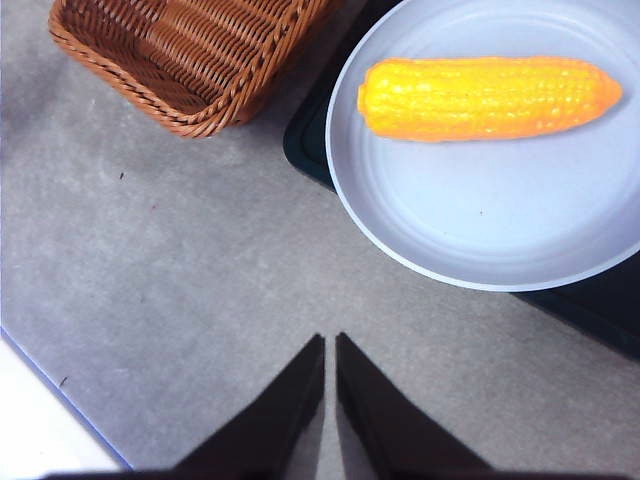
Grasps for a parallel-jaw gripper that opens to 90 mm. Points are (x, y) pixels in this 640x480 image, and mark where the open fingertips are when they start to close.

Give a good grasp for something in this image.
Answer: [[503, 55], [503, 159]]

